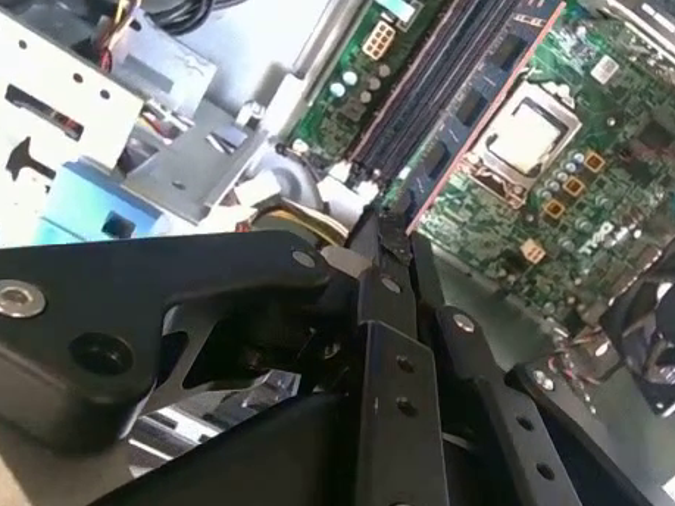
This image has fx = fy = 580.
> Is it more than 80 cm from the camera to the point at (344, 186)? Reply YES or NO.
NO
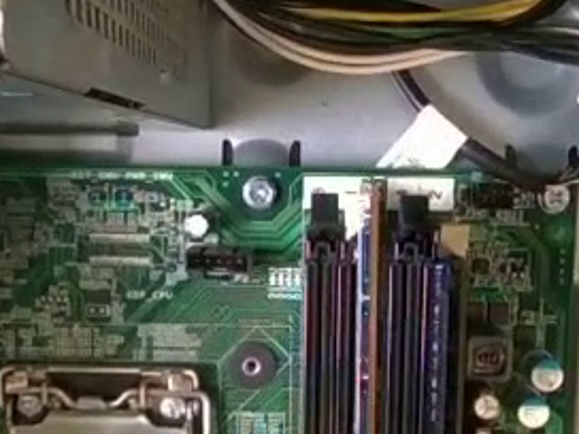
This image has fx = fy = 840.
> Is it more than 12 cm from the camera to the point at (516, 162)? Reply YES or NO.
YES
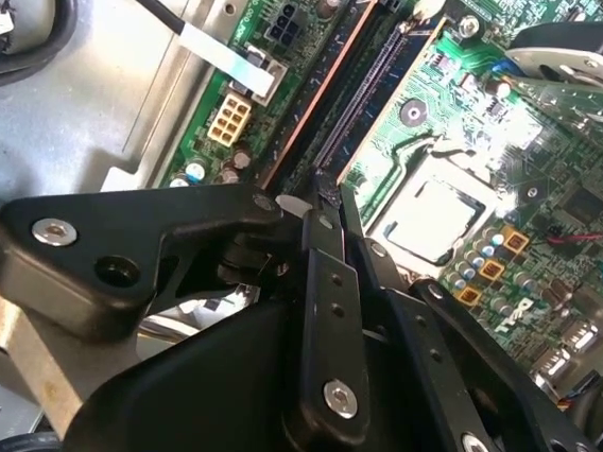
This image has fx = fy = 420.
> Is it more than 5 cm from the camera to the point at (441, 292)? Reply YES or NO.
YES
